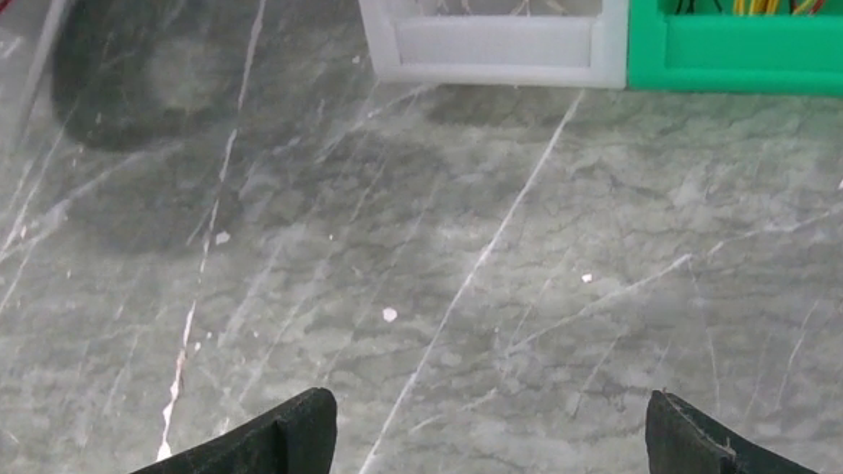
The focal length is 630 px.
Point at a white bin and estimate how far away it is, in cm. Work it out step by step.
Position in the image: (453, 35)
Edge pixels: (367, 36), (627, 36)
Span in pixels = 627 - 367 = 260 px
Actual span ~ 11.9 cm
Depth = focal length * actual span / span in pixels = 630 * 11.9 / 260 = 28.8 cm
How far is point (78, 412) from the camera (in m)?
0.34
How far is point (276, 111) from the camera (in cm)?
34.8
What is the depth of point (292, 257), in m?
0.33
